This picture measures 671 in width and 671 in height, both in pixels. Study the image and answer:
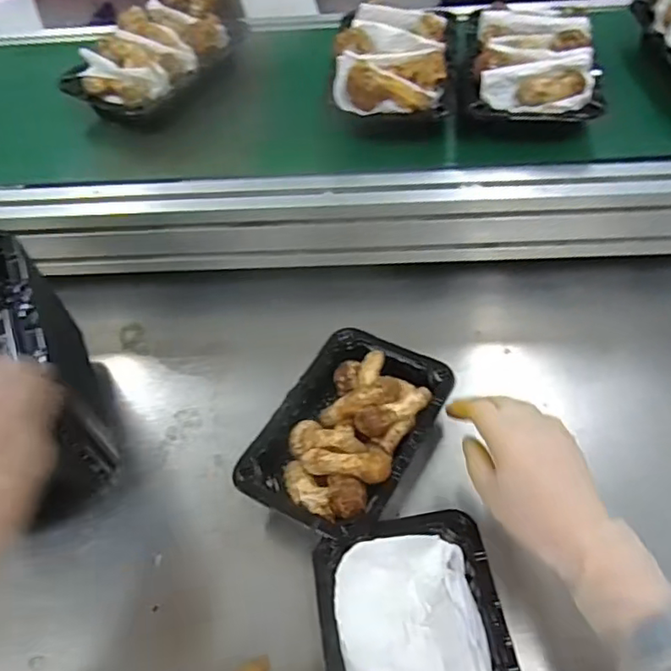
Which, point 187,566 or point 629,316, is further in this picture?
point 629,316

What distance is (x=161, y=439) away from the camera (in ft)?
1.86

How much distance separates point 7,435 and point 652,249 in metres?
0.61

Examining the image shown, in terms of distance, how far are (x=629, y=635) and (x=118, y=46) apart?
0.67 metres

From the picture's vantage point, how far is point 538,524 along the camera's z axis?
0.36m

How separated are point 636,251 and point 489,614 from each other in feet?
1.37

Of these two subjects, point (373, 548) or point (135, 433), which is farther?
point (135, 433)

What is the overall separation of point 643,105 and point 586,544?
0.49m

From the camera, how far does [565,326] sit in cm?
68.1

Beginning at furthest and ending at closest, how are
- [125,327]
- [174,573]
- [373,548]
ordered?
[125,327]
[174,573]
[373,548]

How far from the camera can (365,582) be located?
1.411 feet

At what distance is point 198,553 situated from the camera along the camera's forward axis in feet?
1.65

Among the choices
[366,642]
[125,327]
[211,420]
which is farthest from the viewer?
[125,327]

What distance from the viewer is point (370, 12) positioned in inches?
25.21

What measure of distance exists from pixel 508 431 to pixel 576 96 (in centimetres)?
35.5

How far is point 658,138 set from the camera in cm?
59.3

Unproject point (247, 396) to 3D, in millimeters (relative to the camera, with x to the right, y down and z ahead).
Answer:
(-86, 61, 592)

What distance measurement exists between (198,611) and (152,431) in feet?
0.58

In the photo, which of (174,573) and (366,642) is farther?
(174,573)

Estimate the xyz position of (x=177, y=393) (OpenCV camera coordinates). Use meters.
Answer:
(-0.155, 0.058, 0.595)

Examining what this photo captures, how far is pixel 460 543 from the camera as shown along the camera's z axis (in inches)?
17.49

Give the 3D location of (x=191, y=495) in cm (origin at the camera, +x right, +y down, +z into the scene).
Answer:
(-12.8, 14.3, 53.2)

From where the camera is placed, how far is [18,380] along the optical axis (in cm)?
36.3
